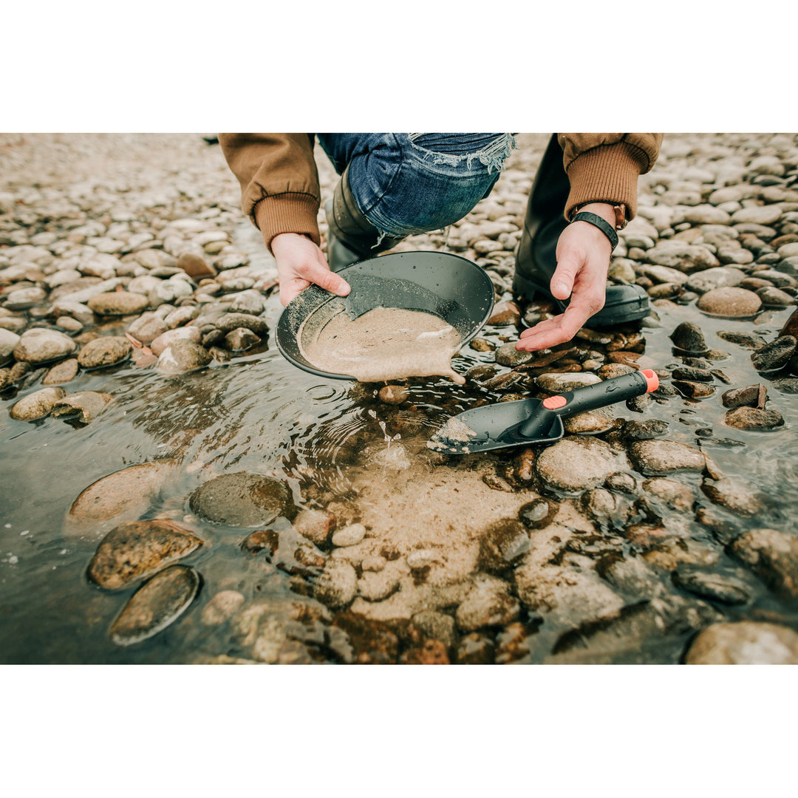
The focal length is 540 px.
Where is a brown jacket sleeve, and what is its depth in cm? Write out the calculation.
Location: (276, 181)
Opposite edges: (250, 133), (317, 245)
Size in the image = √((317 - 250)² + (245 - 133)²) = 131 px
Actual size ≈ 16.9 cm
Depth = focal length · actual size / size in the image = 540 · 16.9 / 131 = 69.7 cm
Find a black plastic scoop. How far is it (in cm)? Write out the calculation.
Location: (534, 417)
Opposite edges: (428, 447), (658, 380)
Size in the image = √((658 - 428)² + (447 - 380)²) = 240 px
Actual size ≈ 27.7 cm
Depth = focal length · actual size / size in the image = 540 · 27.7 / 240 = 62.3 cm
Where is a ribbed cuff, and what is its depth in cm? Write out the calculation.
Location: (606, 177)
Opposite edges: (568, 195), (646, 159)
Size in the image = √((646 - 568)² + (195 - 159)²) = 86 px
Actual size ≈ 10.0 cm
Depth = focal length · actual size / size in the image = 540 · 10.0 / 86 = 62.8 cm
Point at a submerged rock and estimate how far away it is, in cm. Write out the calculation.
Location: (139, 551)
Opposite edges: (88, 570), (190, 532)
Size in the image = √((190 - 88)² + (570 - 532)²) = 109 px
Actual size ≈ 10.6 cm
Depth = focal length · actual size / size in the image = 540 · 10.6 / 109 = 52.5 cm
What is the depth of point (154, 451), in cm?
66.2
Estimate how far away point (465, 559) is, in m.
0.517
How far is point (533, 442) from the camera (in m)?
0.618
